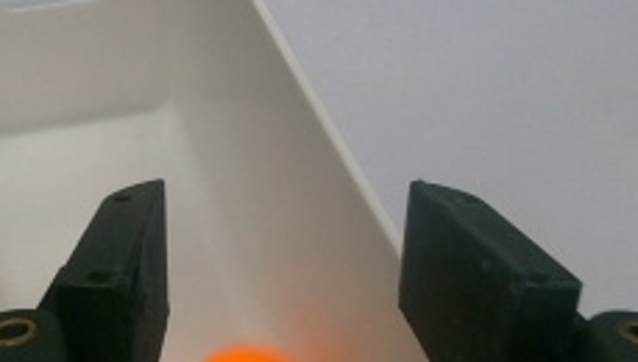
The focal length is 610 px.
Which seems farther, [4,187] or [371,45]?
[371,45]

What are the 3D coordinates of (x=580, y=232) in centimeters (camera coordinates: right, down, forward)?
(11.3, 2.3, 28.4)

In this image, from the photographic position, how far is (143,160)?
24.7cm

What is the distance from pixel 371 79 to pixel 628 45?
162 millimetres

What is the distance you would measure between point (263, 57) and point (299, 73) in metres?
0.020

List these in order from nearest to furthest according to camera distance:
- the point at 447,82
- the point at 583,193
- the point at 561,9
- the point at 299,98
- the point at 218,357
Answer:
the point at 299,98 < the point at 218,357 < the point at 583,193 < the point at 447,82 < the point at 561,9

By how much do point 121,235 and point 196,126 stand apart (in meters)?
0.168

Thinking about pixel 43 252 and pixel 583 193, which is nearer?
pixel 43 252

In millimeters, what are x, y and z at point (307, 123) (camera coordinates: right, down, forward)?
(-4, -15, 160)

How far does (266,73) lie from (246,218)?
0.063 meters

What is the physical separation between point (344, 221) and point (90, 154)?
0.137 metres

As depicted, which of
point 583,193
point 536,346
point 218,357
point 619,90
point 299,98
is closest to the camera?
point 536,346

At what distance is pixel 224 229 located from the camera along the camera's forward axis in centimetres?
23.2

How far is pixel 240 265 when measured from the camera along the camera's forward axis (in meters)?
0.225

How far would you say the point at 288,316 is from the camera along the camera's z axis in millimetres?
204

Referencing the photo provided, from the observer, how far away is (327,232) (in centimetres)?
16.6

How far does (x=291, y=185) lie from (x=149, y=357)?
102 mm

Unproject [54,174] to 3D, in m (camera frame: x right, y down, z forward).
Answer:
(-0.107, -0.003, 0.234)

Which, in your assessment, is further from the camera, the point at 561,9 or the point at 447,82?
the point at 561,9

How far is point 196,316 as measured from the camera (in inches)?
8.45

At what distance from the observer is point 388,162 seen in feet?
0.932

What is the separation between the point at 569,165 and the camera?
0.308 meters

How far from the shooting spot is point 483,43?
351 millimetres
